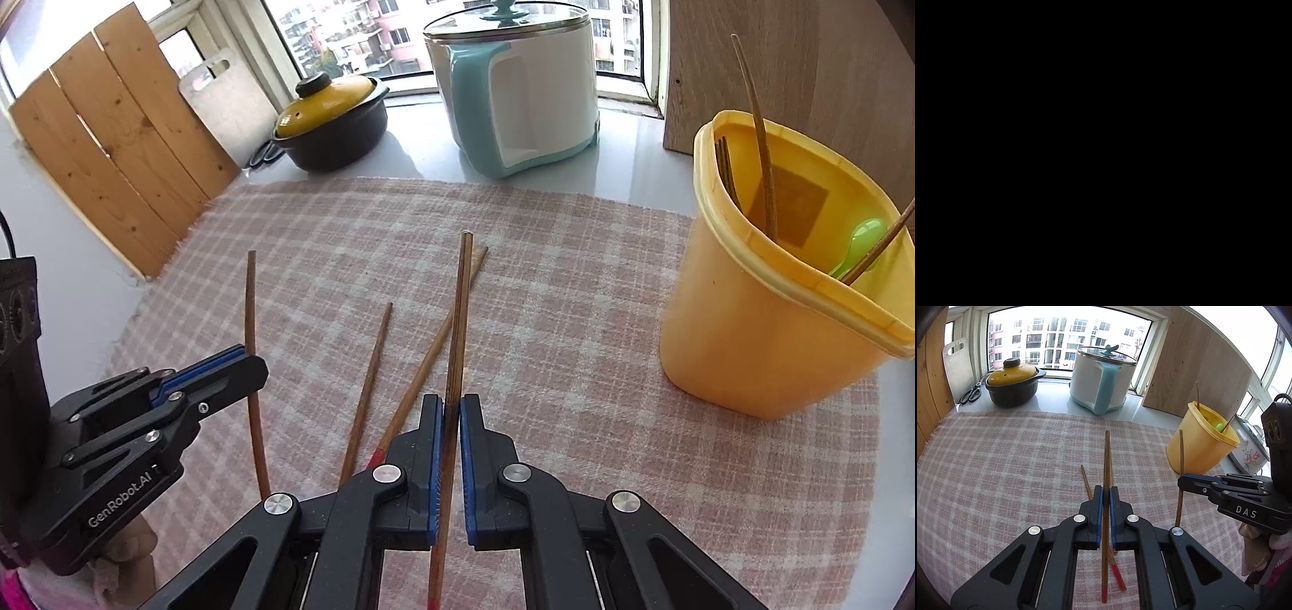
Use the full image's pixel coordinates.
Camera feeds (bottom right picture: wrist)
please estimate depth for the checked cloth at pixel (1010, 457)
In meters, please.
I'd estimate 0.226 meters.
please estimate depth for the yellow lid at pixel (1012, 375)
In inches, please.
Roughly 10.2 inches.
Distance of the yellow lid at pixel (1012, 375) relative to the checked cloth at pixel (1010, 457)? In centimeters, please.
~20.7 centimeters
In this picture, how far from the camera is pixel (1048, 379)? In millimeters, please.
I'd say 450 millimeters.
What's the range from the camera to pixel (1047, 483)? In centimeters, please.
Its depth is about 21.8 centimeters.
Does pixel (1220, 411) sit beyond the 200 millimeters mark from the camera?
yes
